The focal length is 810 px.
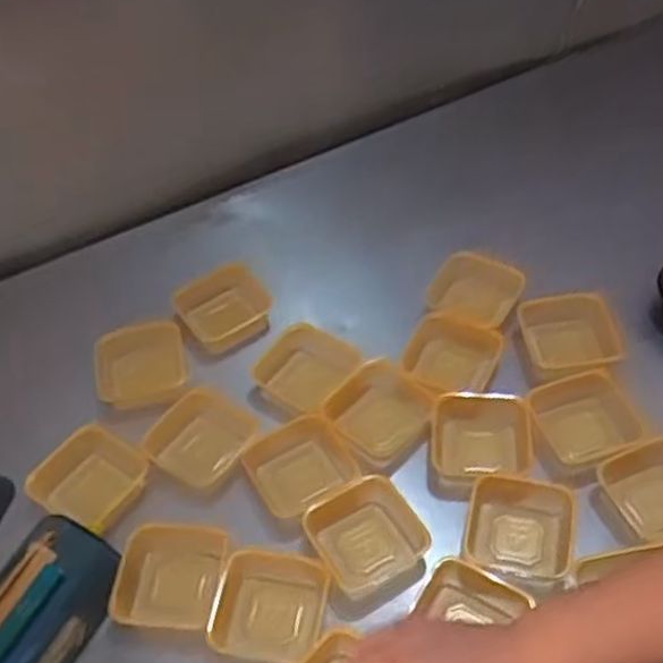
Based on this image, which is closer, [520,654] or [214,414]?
[520,654]

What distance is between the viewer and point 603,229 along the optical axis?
1322 mm

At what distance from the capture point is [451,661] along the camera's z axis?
1.638 ft

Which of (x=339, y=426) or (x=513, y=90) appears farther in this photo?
(x=513, y=90)

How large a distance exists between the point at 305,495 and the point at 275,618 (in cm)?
11.6

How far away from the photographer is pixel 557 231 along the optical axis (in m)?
1.296

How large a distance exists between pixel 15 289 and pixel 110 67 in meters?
0.278

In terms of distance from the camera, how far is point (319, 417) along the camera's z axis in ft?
2.520

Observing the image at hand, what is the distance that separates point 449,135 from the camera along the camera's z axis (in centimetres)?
114.1

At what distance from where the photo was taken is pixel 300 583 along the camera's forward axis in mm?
681

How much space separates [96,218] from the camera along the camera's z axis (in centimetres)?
123.1

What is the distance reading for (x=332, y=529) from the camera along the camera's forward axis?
2.300 ft

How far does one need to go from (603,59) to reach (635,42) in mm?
65

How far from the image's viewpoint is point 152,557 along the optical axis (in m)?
0.699

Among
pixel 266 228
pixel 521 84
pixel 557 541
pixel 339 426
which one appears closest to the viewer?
pixel 557 541

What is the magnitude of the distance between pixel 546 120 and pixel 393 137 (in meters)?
0.259

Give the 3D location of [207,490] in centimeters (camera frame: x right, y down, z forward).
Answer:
(-11.1, 14.2, 72.0)

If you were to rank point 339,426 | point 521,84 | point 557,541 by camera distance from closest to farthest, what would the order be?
point 557,541, point 339,426, point 521,84

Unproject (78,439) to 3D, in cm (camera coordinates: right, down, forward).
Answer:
(-23.8, 10.1, 75.8)

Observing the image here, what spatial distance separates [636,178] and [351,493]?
857 mm

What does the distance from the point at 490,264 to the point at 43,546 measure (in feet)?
1.742

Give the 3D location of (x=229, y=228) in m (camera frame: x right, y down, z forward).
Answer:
(-0.126, -0.127, 1.014)

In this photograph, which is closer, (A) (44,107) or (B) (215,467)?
(B) (215,467)
